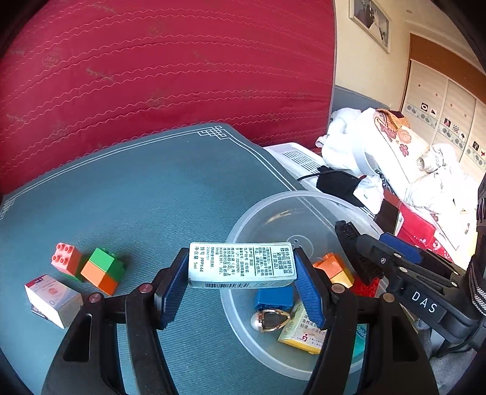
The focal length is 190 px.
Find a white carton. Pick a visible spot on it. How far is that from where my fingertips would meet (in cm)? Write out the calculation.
Where the fingertips would meet: pixel (239, 251), depth ~ 13.1 cm
White carton: pixel (216, 265), depth ~ 9.9 cm
Ahead = object depth - fingertip depth = 9.9 - 13.1 = -3.2 cm
Right of the fingertips ~ -1.3 cm
Down from the fingertips ~ 0.0 cm
Distance = sqrt(ahead**2 + right**2 + down**2) = sqrt((-3.2)**2 + (-1.3)**2 + 0.0**2) = 3.5 cm
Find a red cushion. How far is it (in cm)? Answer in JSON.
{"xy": [161, 63], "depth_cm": 38.6}
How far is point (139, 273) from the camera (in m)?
0.18
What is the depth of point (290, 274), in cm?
9.8
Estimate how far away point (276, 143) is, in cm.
80.9
